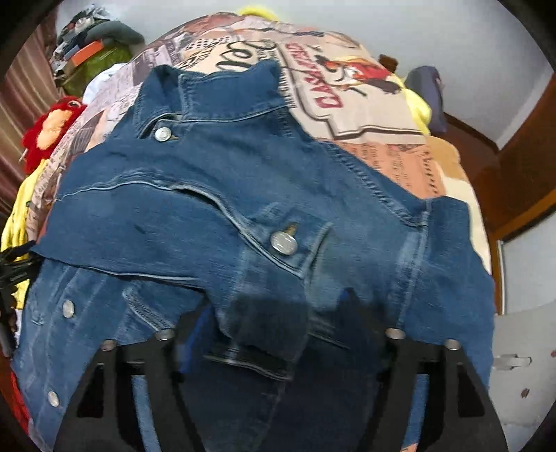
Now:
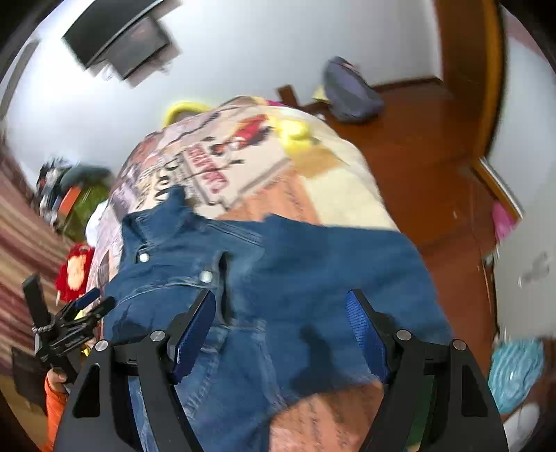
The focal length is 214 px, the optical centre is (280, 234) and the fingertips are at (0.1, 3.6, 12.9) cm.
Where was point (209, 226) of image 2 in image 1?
[321, 145]
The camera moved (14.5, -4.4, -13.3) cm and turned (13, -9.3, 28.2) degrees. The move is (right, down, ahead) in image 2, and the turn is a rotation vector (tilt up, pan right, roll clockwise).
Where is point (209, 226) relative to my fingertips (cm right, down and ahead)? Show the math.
In image 1: (321, 145)
Lens distortion: small
With the camera's turn undone = (321, 145) rotated by (-13, 9.3, -28.2) degrees = (318, 178)
Disparity in x = 318 - 209 = 109 px
Pixels from centre = 318 - 280 = 38 px
Depth = (focal length · move right - pixels from centre · move ahead) / disparity = (214 · 14.5 - 38 · (-13.3)) / 109 = (3103 - (-505.4)) / 109 = 3608.4 / 109 = 33.1 cm
Right of the camera ≈ -11.3 cm
Down from the camera ≈ -1.3 cm
From the fingertips = (right, down, depth) - fingertips = (-11.3, -1.3, 33.1) - (0.1, 3.6, 12.9) = (-11.4, -4.9, 20.2) cm
Between the fingers? no
